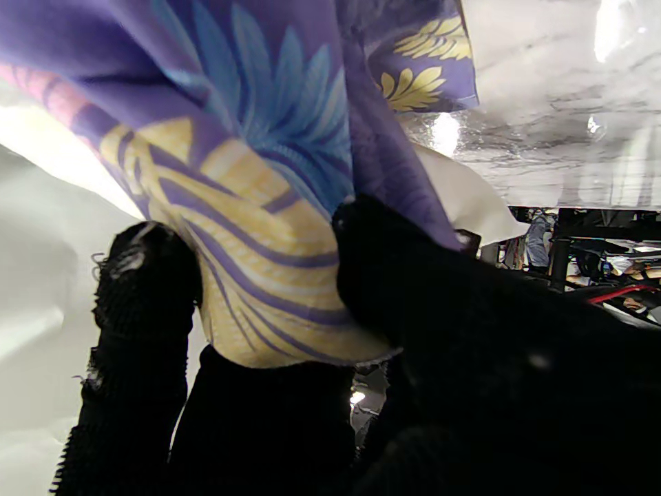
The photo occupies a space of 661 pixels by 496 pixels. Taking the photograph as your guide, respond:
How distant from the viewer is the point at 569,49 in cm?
25.8

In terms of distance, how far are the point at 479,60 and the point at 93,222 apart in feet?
2.35

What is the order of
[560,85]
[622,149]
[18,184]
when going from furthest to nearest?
[18,184]
[622,149]
[560,85]

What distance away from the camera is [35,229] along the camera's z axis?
601 millimetres

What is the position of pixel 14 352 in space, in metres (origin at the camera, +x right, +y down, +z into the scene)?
(-0.526, 0.174, 0.563)

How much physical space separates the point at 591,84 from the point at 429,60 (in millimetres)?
129

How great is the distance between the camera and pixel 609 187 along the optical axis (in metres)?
0.65

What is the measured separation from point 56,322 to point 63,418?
170 millimetres

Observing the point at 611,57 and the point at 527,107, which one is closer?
the point at 611,57

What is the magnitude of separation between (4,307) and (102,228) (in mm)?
228

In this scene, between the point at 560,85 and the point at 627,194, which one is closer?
the point at 560,85

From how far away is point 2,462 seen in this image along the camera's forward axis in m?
0.52

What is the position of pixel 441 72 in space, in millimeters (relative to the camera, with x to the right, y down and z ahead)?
(80, -129, 289)

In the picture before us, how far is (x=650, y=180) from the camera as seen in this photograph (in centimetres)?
59.0

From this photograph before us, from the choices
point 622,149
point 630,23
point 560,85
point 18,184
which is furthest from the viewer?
point 18,184

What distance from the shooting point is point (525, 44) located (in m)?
0.26

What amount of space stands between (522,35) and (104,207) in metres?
0.74

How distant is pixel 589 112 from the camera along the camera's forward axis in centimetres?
35.5

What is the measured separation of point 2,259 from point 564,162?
838mm

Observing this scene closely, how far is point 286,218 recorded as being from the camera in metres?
0.09

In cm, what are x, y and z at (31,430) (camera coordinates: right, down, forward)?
(-49.6, 30.5, 56.2)

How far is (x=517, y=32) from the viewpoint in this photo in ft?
0.79

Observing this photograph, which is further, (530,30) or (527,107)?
(527,107)
